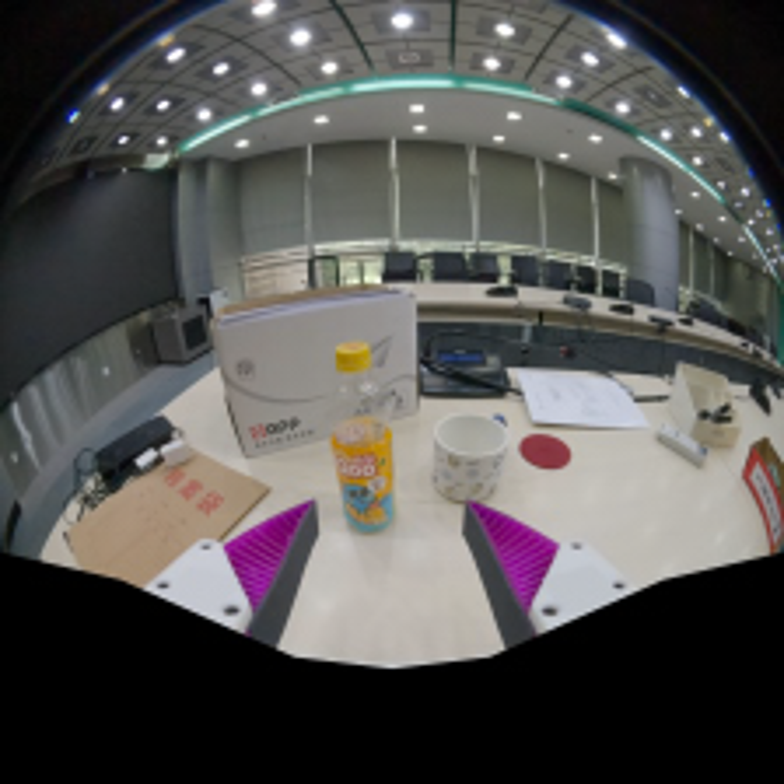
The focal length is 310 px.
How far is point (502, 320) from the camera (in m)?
1.673
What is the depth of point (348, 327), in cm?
43.4
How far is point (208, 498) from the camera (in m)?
0.361
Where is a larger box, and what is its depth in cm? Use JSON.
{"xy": [274, 355], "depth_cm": 40.1}
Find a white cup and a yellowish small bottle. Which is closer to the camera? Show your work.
White cup: at (456, 456), depth: about 33.4 cm
Yellowish small bottle: at (362, 414), depth: about 26.8 cm
Compare the depths: 26.8 < 33.4
Answer: yellowish small bottle
